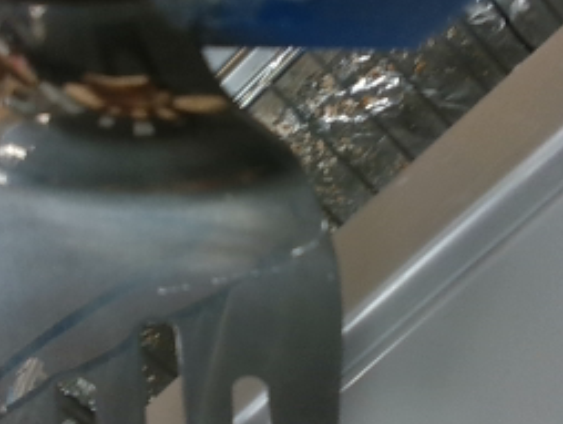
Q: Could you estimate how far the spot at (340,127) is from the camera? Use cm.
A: 30.5 centimeters
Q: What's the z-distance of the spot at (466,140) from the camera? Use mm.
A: 148 millimeters
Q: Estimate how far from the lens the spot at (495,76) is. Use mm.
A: 307 millimeters
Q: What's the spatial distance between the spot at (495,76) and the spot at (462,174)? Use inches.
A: 7.2 inches
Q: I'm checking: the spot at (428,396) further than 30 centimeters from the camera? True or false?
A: false
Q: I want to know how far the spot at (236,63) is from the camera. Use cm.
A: 28.2 centimeters
